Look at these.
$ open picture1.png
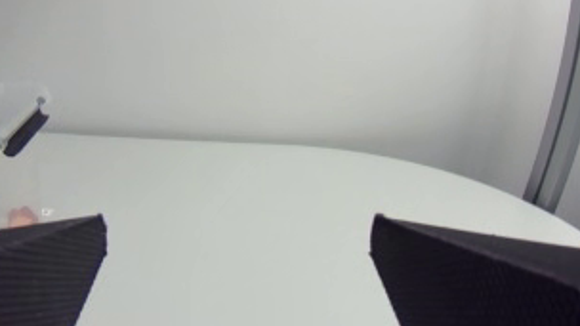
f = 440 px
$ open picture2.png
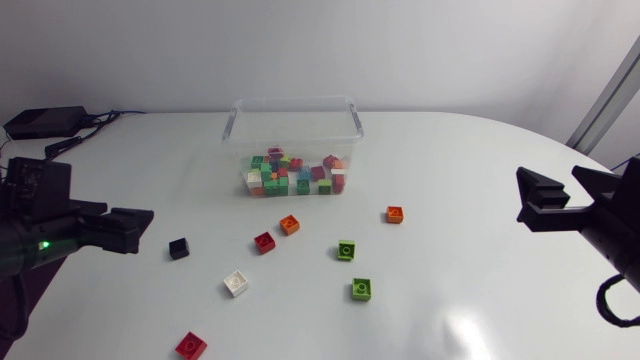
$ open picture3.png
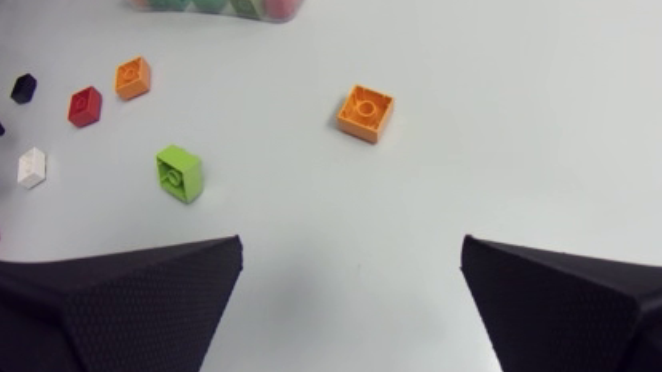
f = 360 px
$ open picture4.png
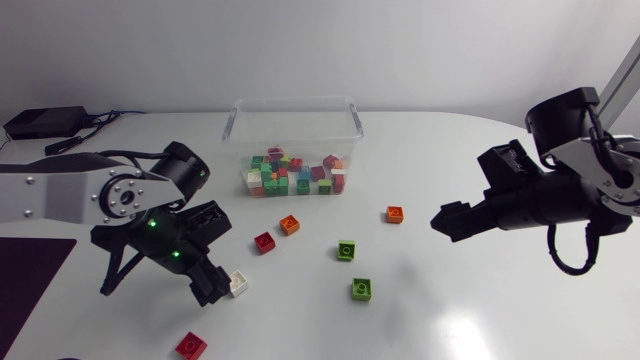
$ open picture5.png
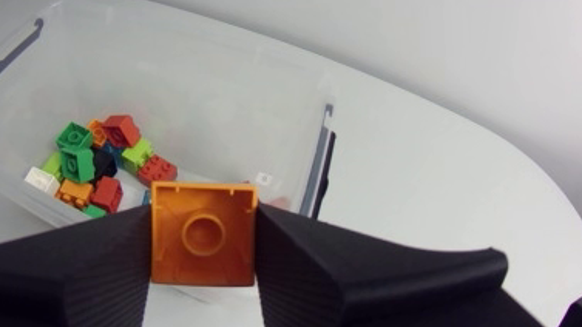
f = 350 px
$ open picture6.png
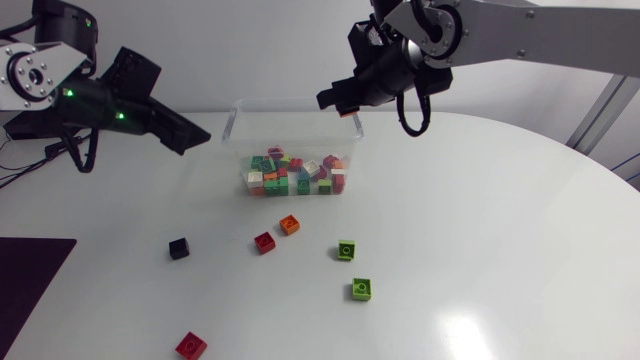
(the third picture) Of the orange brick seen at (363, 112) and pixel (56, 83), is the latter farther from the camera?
yes

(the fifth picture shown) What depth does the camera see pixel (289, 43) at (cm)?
About 58.5 centimeters from the camera.

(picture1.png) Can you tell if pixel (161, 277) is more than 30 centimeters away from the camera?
yes

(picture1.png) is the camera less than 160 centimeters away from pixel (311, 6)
yes

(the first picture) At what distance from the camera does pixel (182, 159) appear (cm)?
I'd say 70.3 centimeters.

